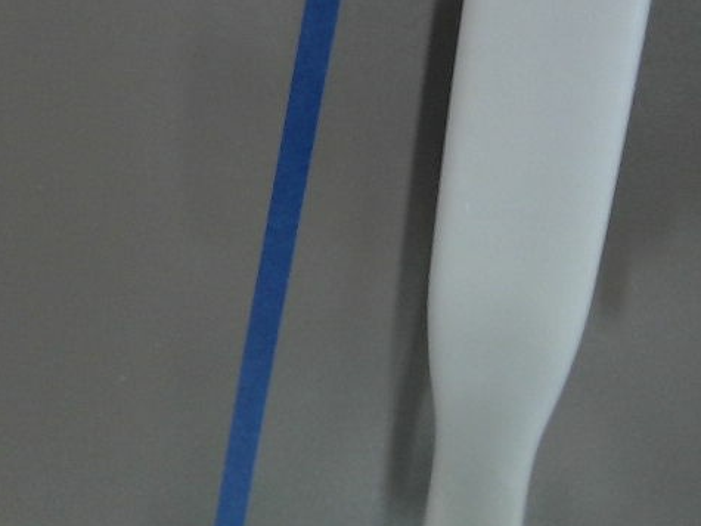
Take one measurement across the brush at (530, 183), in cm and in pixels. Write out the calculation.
True span ≈ 4.1 cm
Edges: (441, 169), (611, 197)
Apparent span = √((611 - 441)² + (197 - 169)²) = 172 px
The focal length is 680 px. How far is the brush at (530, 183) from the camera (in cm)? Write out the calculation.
Depth = focal length · true span / apparent span = 680 · 4.1 / 172 = 16.2 cm
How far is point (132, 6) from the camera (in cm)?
20.4
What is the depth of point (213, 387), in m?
0.23
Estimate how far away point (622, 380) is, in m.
0.22
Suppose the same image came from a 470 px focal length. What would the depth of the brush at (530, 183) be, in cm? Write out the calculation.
Depth = focal length · true span / apparent span = 470 · 4.1 / 172 = 11.2 cm
